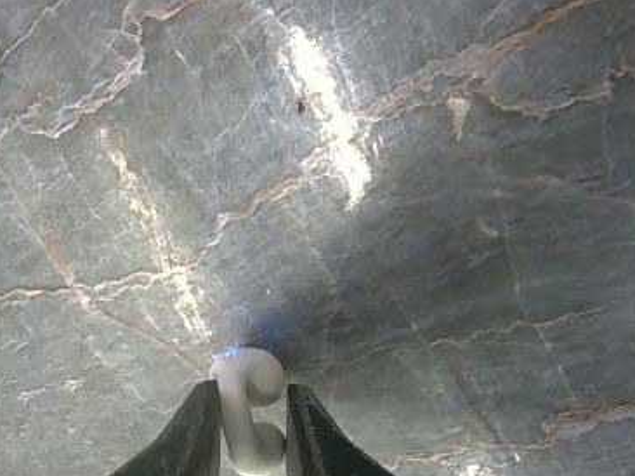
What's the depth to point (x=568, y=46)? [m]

0.110 metres.

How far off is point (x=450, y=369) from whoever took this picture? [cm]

13.9 centimetres.

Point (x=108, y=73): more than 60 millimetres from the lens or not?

Yes.

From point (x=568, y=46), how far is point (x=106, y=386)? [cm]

13.6 centimetres.

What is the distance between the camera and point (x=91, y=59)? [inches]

5.5 inches.

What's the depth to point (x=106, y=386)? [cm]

17.8 centimetres.

